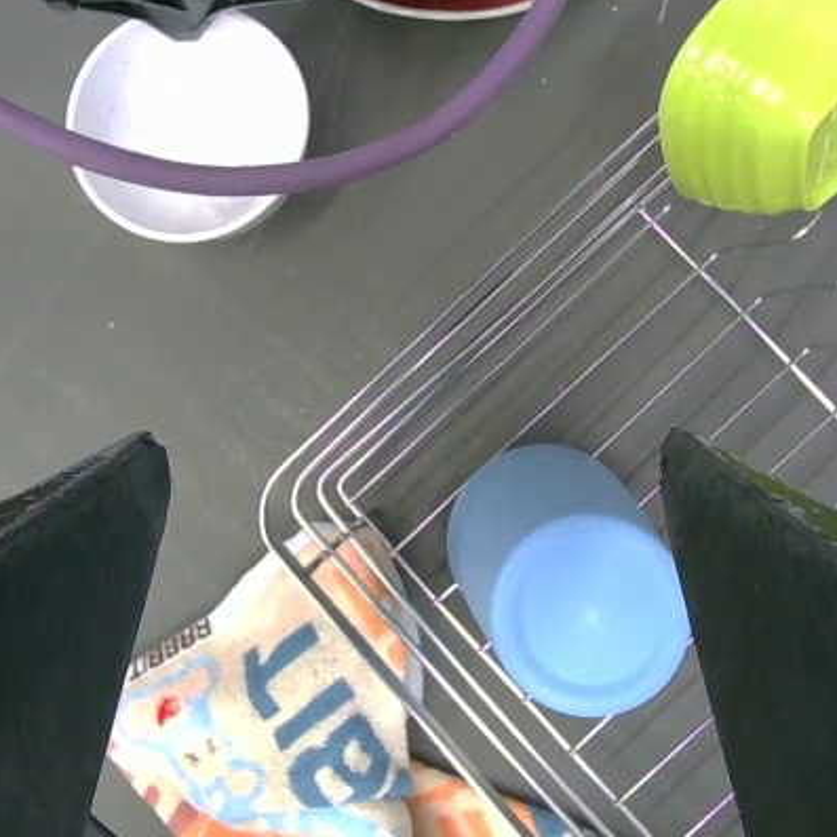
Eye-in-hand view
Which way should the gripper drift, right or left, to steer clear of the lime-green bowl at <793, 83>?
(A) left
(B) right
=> (A) left
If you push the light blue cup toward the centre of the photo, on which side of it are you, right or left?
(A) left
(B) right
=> (B) right
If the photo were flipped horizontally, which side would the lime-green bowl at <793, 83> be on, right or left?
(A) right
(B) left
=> (B) left
